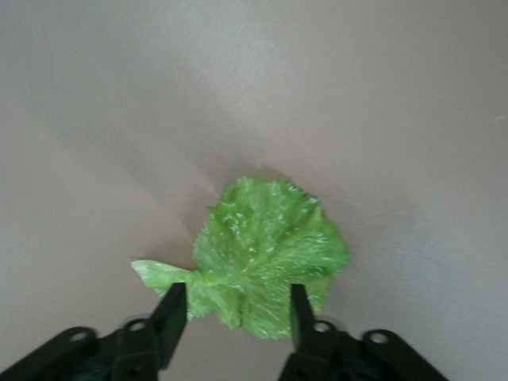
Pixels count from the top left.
If the gripper moves 15 centimetres in the direction it points, is it still short of the lettuce, or not? (Y/N)
N.
Left/right offset of the lettuce with respect to the end effector? Say it as you would aloud.
Two centimetres to the right.
Up or down, and how much, to bring the fingers in line with the lettuce in the wrist camera picture? Say it as you would aloud.
Two centimetres up.
